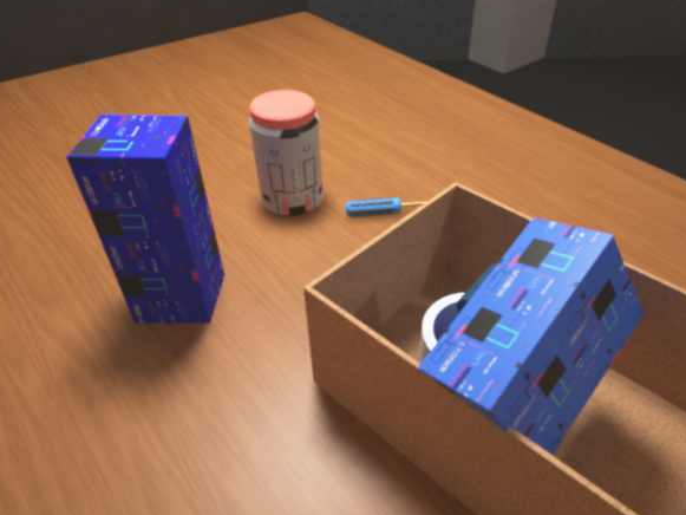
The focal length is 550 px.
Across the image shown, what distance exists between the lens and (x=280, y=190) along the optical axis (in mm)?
662

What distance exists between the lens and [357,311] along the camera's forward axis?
1.627 feet

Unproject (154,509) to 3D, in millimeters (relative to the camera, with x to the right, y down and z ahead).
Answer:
(-140, 188, 425)

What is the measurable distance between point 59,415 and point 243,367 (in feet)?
0.510

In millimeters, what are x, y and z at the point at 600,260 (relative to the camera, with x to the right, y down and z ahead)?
(167, 2, 342)

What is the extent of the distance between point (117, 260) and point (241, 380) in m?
0.155

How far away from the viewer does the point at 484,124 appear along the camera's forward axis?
0.864m

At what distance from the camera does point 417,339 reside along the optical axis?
1.747ft

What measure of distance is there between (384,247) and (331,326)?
9.4cm

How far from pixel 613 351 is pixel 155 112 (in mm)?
789

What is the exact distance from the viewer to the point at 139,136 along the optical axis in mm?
461

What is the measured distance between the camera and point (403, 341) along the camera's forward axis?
1.743ft

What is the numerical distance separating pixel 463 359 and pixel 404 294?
20.7 centimetres

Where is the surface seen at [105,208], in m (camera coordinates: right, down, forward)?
(-0.196, -0.041, 0.471)

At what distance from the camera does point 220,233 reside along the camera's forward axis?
2.202 ft

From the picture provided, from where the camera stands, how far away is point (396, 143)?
2.703 ft

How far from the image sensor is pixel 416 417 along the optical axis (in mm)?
400
